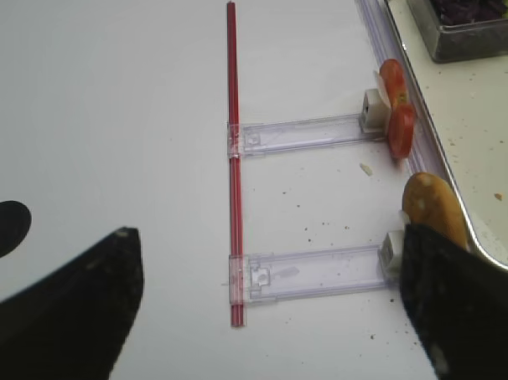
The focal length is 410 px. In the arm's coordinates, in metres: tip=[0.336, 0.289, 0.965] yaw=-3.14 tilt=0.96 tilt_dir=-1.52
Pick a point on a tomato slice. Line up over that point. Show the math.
Tomato slice: pixel (403, 115)
Spot straight below the gripper: (289, 359)
Gap right in the image ≈ 0.101 m
Gap up in the image ≈ 0.171 m
Image right, in the arm's axes = (cos(yaw), sin(yaw)) = (cos(-3.14), sin(-3.14)) = (-1.000, -0.002)
Image up, in the arm's axes = (-sin(yaw), cos(yaw)) = (0.002, -1.000)
Move = gap right × image right + gap up × image up = 0.101 × (-1.000, -0.002) + 0.171 × (0.002, -1.000) = (-0.101, -0.171) m
Goal = tip + move = (0.336, 0.289) + (-0.101, -0.171) = (0.235, 0.118) m
Distance to move = √((-0.101)² + (-0.171)²) = 0.199 m
Lined up to begin with (within 0.02 m)? 0.199 ≥ 0.02, so no
